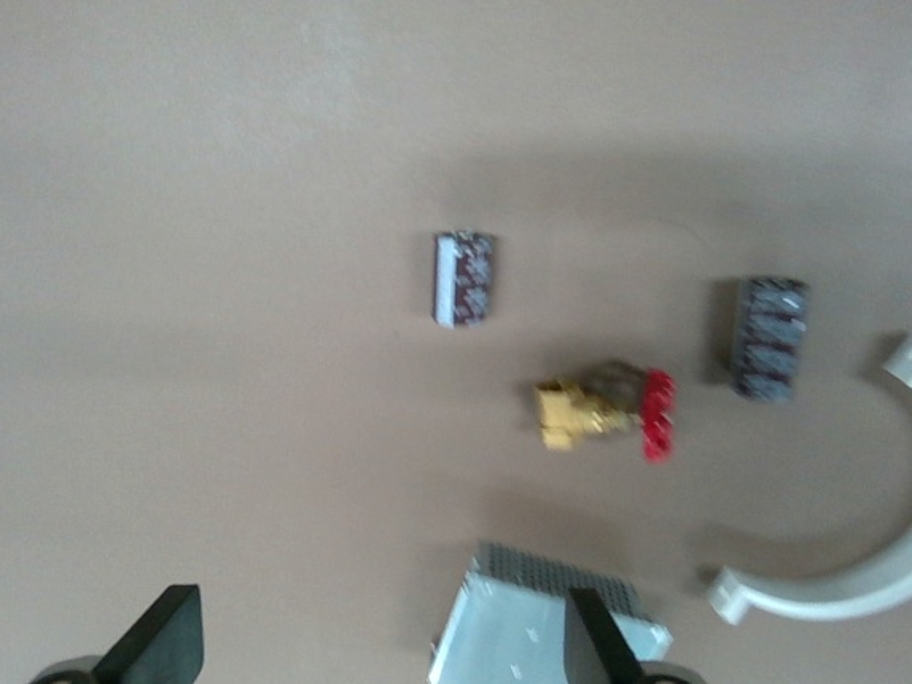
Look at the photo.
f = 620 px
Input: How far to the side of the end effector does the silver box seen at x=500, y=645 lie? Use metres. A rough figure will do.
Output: Close to 0.06 m right.
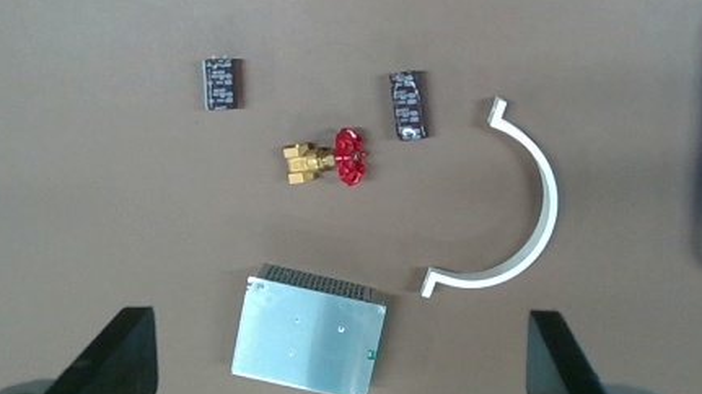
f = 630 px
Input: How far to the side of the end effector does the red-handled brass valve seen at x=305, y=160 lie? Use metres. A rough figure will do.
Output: Close to 0.06 m left.
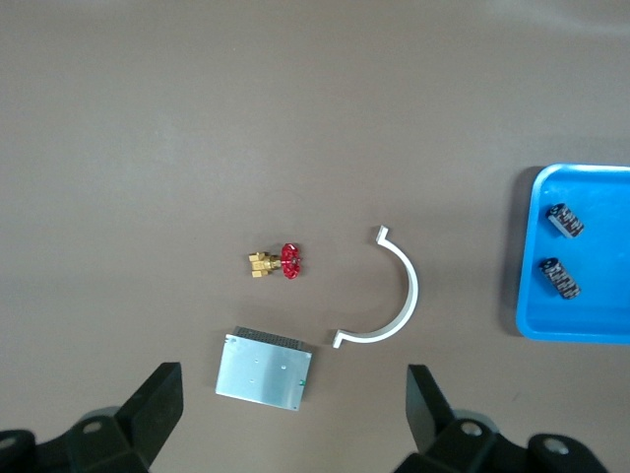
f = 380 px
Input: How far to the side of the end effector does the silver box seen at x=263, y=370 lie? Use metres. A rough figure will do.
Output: Close to 0.07 m left.
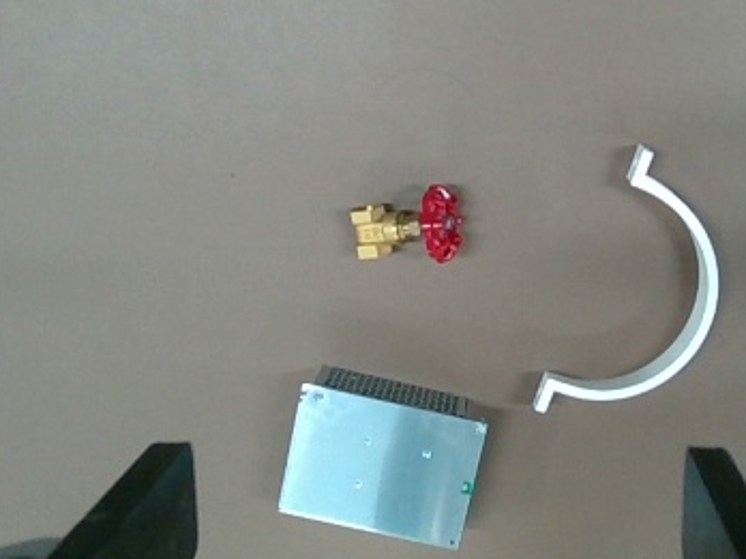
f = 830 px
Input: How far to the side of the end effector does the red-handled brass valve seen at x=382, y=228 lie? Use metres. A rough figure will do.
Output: Close to 0.06 m left.
